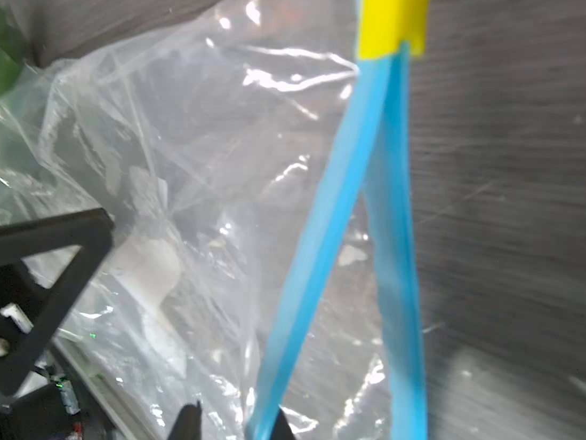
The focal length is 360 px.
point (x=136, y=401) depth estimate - 0.281 m
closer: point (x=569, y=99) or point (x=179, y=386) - point (x=569, y=99)
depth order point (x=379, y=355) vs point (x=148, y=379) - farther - point (x=148, y=379)
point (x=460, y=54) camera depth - 0.091 m
